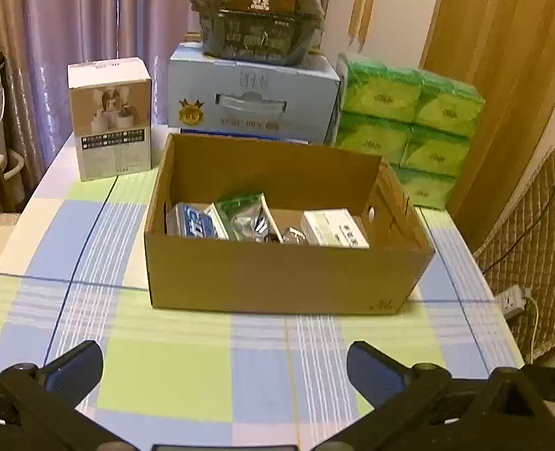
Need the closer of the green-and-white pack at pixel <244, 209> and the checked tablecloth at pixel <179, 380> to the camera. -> checked tablecloth
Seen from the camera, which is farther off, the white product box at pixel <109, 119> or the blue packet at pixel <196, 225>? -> white product box
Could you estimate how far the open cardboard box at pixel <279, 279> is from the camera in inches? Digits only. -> 16.5
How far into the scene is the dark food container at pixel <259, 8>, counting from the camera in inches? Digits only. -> 18.9
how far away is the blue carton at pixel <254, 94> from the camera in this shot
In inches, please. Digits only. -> 22.6
